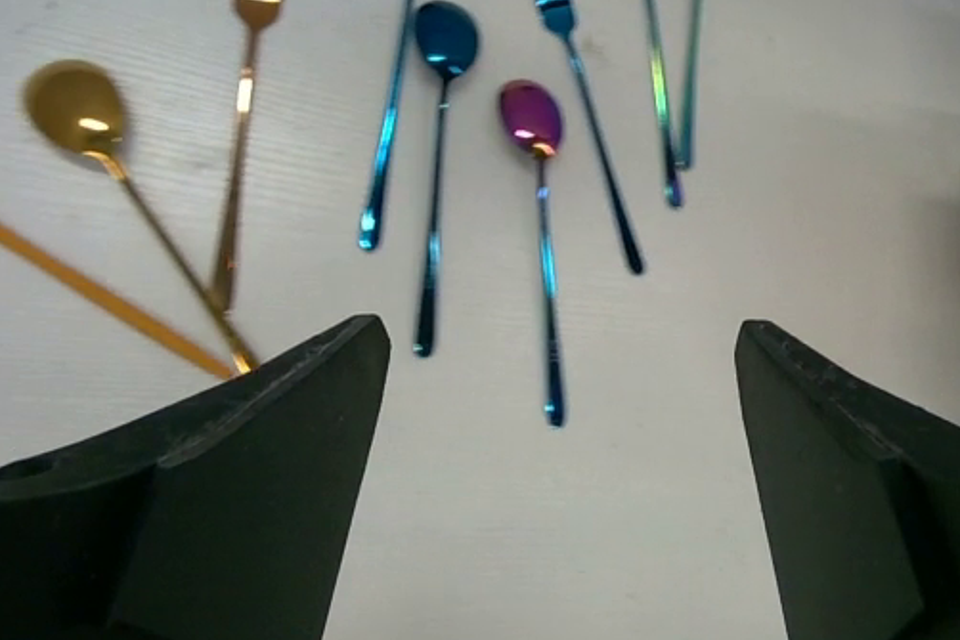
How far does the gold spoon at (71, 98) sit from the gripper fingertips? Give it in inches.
12.7 inches
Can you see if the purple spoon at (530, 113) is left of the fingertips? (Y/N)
Y
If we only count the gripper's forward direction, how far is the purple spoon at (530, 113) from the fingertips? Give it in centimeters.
25.4 centimeters
